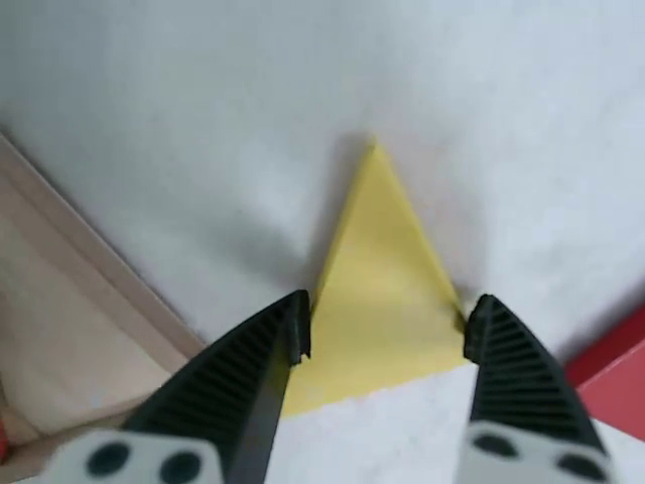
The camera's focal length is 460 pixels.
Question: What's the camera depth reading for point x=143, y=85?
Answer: Maybe 10.3 centimeters.

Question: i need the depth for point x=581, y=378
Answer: Point x=581, y=378 sits about 12.8 centimeters away.

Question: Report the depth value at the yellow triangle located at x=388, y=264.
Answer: Around 11.4 centimeters.

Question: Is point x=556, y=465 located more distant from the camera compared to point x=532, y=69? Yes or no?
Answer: no

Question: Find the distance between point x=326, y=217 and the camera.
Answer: Roughly 11.7 centimeters.

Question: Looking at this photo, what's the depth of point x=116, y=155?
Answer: It's 11.3 centimeters away.

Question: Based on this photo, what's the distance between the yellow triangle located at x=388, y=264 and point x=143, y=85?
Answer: It's about 7.1 centimeters.

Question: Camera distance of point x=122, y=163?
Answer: Maybe 11.4 centimeters.

